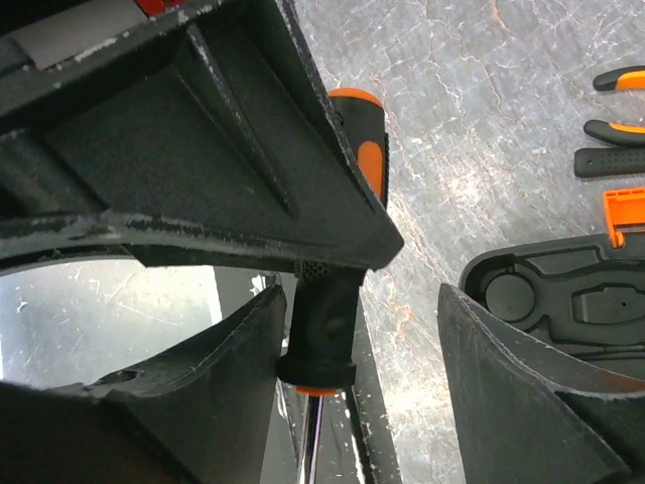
Q1. In a left-right flipped copy of this image, is the gripper to the right or left of the orange latch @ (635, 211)?
A1. Right

Q2. Would the NumPy slice img[:, :img.shape[1] // 2] include the orange latch?
A2. No

